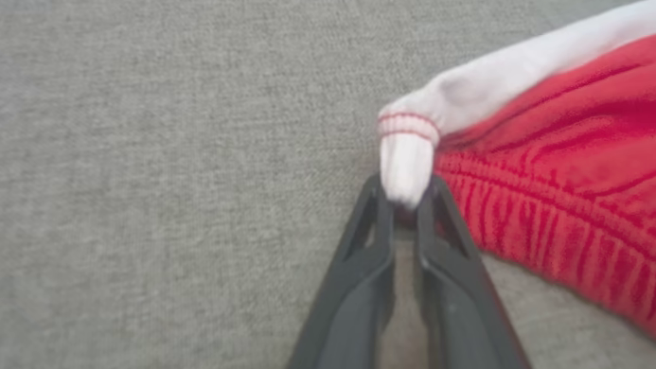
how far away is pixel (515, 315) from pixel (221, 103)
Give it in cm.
8 cm.

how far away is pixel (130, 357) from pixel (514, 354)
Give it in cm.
6 cm.

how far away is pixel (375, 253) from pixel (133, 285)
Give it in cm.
5 cm.

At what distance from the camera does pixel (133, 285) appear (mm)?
93 mm.

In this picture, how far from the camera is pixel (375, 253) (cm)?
8 cm.

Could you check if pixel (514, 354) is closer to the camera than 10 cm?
Yes.

